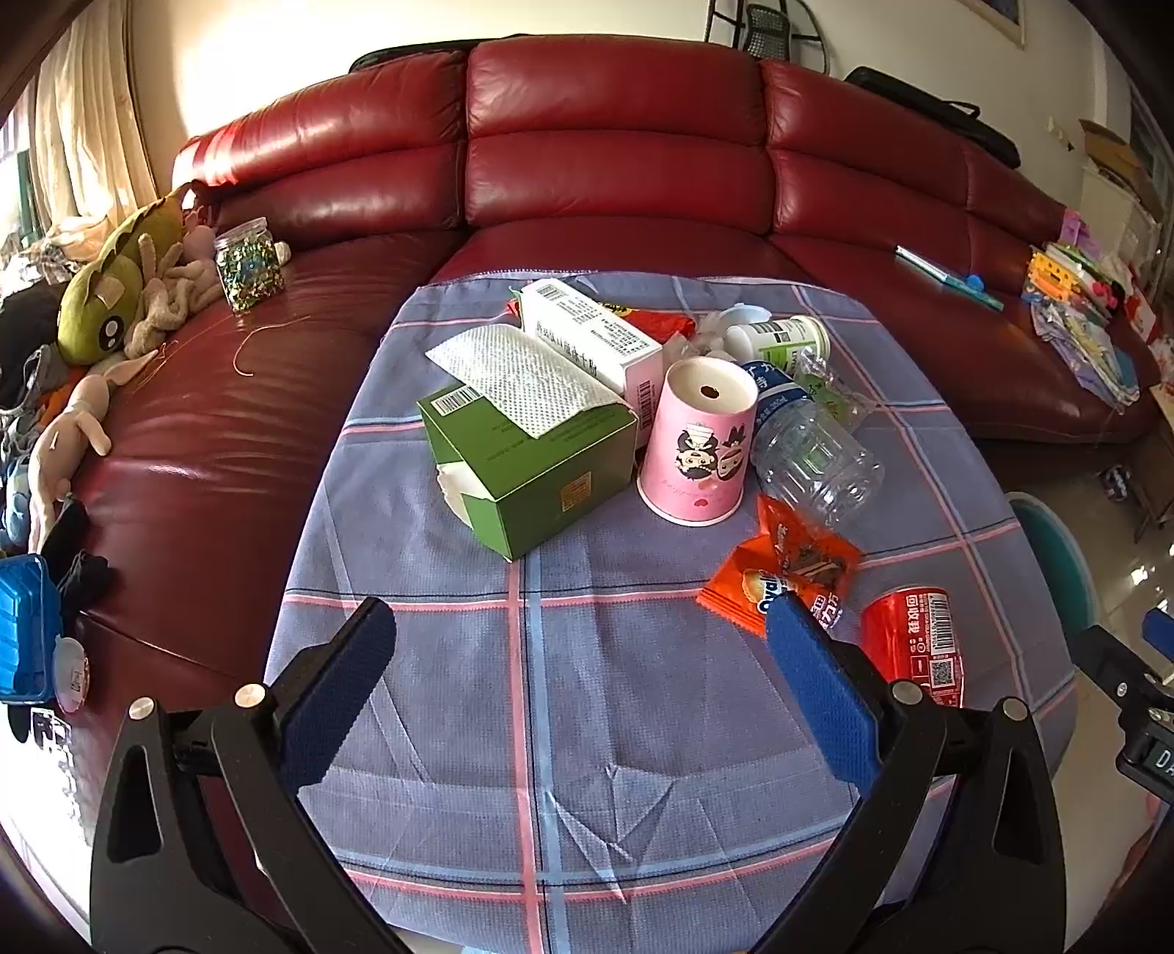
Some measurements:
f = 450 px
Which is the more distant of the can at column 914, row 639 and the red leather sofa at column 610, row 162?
red leather sofa
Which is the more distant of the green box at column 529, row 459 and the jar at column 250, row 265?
jar
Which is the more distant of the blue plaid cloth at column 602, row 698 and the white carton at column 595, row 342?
white carton
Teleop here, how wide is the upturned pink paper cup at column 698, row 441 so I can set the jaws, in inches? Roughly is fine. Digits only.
2
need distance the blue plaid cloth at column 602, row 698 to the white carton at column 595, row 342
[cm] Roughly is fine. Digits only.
20
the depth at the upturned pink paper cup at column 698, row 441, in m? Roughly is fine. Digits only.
0.23
